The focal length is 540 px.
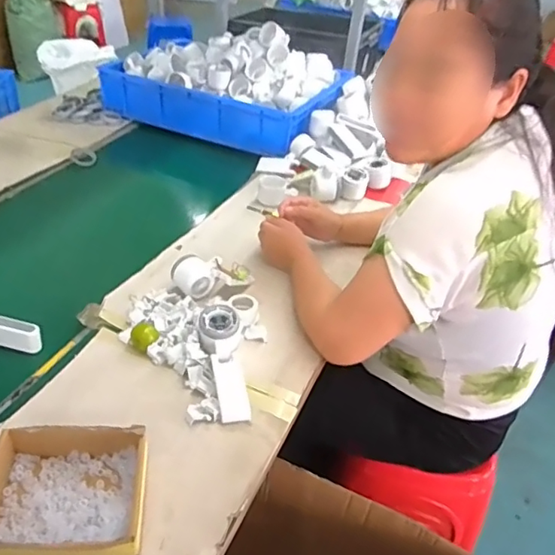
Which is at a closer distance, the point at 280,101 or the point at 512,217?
the point at 512,217

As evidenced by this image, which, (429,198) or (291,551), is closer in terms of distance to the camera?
(429,198)

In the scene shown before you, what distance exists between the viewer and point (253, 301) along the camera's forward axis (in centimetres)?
87.1

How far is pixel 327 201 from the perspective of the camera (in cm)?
124.3

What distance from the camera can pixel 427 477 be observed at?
99.9cm

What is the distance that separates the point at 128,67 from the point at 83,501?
1.362m

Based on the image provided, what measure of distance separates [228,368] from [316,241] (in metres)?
0.412

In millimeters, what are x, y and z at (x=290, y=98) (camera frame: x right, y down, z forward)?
(28, -481, 1531)

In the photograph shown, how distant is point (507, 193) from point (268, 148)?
32.91 inches

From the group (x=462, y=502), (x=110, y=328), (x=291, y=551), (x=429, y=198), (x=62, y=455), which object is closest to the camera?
(x=62, y=455)

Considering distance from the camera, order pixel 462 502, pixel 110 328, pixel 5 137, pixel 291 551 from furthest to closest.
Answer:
pixel 5 137 > pixel 291 551 > pixel 462 502 > pixel 110 328

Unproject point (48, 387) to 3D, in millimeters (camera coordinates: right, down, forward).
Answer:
(-317, 153, 709)

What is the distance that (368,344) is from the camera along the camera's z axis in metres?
0.778

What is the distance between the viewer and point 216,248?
3.505 ft

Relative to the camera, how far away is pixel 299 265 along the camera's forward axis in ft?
3.020

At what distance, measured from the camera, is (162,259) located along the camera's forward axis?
39.48 inches

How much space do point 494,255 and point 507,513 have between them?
1.289 metres

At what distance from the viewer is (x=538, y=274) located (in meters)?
0.741

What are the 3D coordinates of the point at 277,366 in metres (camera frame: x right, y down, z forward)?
(-0.003, 0.136, 0.802)

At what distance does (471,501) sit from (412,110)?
0.741 meters

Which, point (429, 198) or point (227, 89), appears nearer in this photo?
point (429, 198)

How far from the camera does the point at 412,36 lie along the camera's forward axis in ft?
2.275

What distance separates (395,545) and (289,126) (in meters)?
0.979
